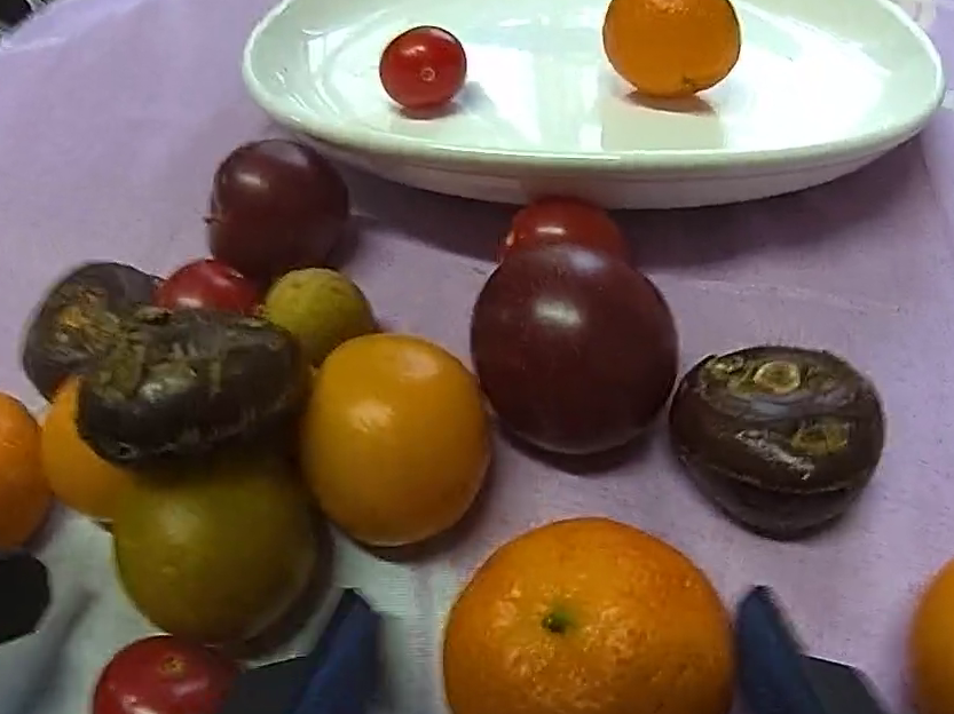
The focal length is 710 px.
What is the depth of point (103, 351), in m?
0.100
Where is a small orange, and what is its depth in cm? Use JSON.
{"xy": [588, 645], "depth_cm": 9.0}
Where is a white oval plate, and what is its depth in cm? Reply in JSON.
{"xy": [836, 78], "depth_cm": 23.6}
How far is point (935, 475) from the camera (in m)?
0.140
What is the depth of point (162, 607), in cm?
10.3
